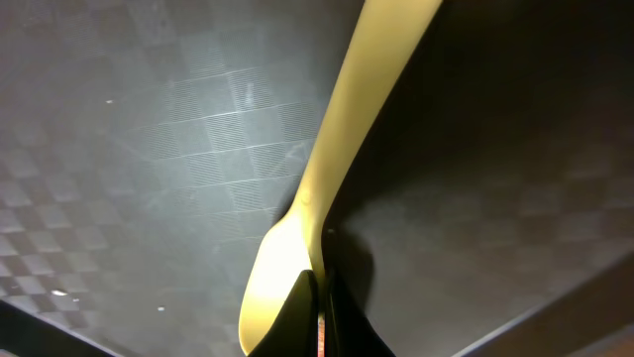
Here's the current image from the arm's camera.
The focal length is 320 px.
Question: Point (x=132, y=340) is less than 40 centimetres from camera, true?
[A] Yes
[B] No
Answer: [A]

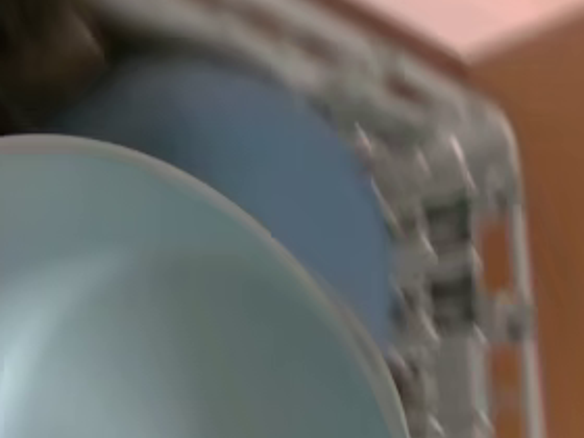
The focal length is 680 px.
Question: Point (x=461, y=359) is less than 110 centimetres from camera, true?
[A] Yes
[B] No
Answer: [A]

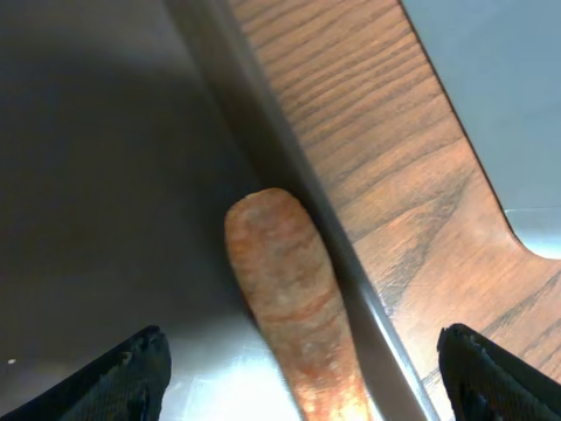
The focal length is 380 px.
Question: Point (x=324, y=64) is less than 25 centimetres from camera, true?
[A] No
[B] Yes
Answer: [B]

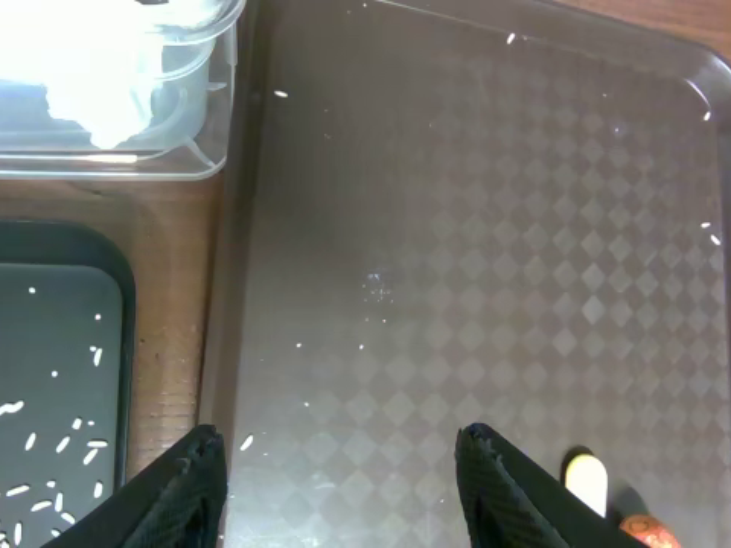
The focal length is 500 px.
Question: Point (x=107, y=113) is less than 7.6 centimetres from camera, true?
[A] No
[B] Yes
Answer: [A]

